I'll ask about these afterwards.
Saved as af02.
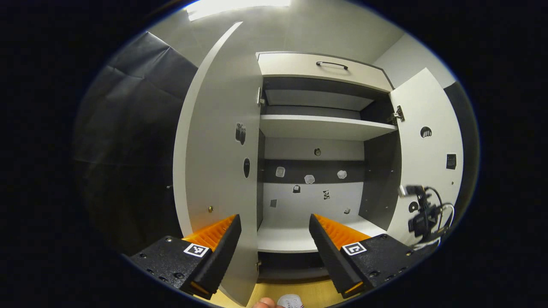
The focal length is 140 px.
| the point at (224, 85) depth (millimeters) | 135 |
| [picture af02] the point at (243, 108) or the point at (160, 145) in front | point at (243, 108) |
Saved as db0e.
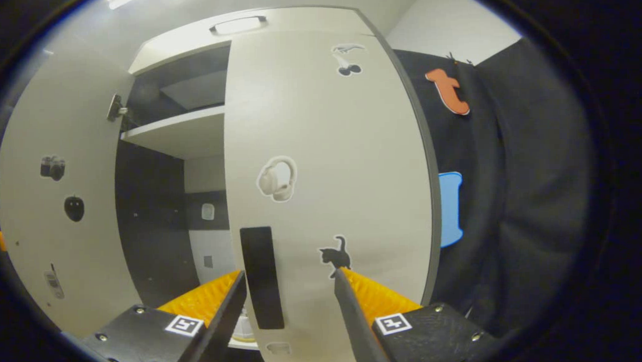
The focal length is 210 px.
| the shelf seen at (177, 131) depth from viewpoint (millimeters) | 280 |
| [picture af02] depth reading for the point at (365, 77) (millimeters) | 310 |
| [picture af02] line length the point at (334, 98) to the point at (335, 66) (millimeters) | 144 |
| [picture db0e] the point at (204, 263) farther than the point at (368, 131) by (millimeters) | 249 |
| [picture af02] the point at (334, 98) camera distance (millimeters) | 429 |
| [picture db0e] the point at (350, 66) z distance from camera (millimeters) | 244 |
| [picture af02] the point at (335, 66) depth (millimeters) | 324 |
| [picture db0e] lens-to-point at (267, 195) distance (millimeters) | 207 |
